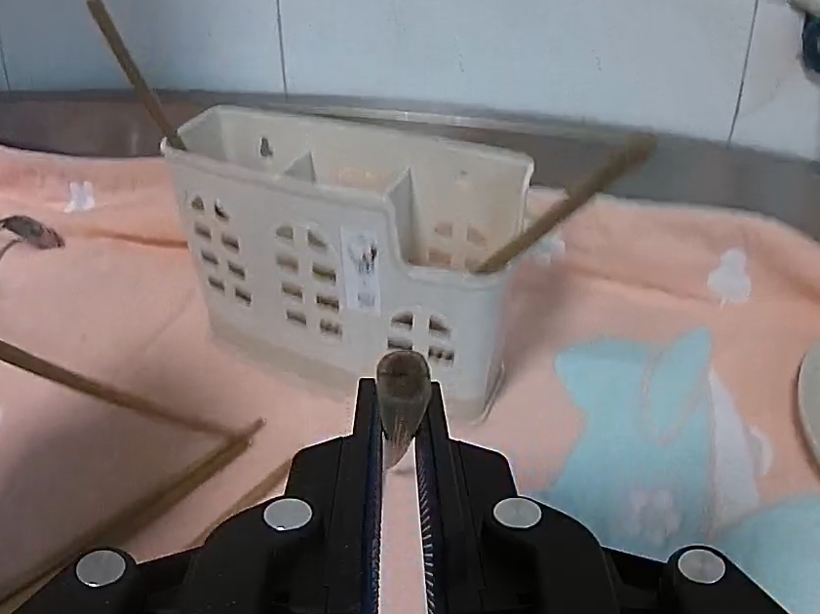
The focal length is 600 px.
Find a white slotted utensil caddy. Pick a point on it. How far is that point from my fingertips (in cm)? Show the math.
Where the fingertips would meet: pixel (395, 413), depth ≈ 12.9 cm
White slotted utensil caddy: pixel (334, 243), depth ≈ 28.5 cm
Forward = object depth - fingertip depth = 28.5 - 12.9 = 15.6 cm
Right of the fingertips ≈ -2.7 cm
Down from the fingertips ≈ -3.9 cm
Straight-line distance = sqrt(forward^2 + right^2 + down^2) = sqrt(15.6^2 + (-2.7)^2 + (-3.9)^2) = 16.3 cm
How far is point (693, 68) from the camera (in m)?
0.35
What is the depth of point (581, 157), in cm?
38.6
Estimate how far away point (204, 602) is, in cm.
5.5
